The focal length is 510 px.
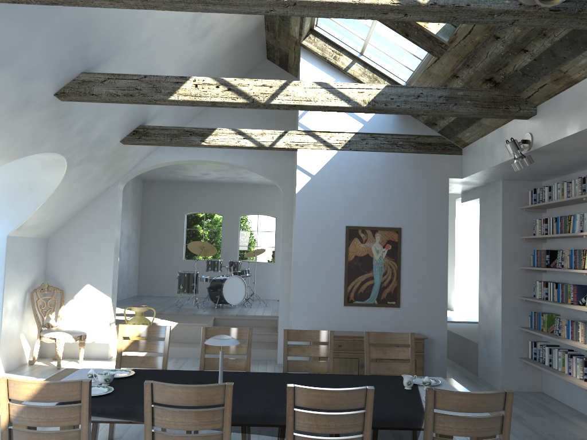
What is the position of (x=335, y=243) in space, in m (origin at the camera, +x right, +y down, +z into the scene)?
(0.55, 0.31, 6.68)

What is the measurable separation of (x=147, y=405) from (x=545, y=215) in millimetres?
5851

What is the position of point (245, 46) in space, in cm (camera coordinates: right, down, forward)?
(-67, -241, 703)

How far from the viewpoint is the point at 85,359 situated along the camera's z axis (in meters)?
7.68

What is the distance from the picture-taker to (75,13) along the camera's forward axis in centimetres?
402

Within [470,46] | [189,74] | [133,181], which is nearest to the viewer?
[470,46]

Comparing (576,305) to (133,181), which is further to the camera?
(133,181)

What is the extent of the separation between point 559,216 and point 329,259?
2.94 m

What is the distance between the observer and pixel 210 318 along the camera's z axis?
30.4ft

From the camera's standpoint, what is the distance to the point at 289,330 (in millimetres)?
4657

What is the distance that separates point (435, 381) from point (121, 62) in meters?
4.16

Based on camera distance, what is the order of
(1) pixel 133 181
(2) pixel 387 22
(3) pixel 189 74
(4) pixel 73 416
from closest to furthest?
1. (4) pixel 73 416
2. (2) pixel 387 22
3. (3) pixel 189 74
4. (1) pixel 133 181

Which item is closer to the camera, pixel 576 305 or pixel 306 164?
pixel 576 305

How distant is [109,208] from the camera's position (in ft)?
25.9

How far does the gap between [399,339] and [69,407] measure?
9.74ft

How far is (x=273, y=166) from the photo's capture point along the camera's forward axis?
8.01 metres

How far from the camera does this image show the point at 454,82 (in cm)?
534

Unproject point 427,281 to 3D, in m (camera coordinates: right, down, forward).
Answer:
(1.77, 0.81, 6.69)

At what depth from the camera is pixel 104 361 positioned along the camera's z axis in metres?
7.56

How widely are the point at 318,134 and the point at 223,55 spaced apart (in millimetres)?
1648

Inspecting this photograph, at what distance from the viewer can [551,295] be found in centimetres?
614

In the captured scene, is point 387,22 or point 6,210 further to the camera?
point 6,210

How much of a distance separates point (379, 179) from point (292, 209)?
1728mm
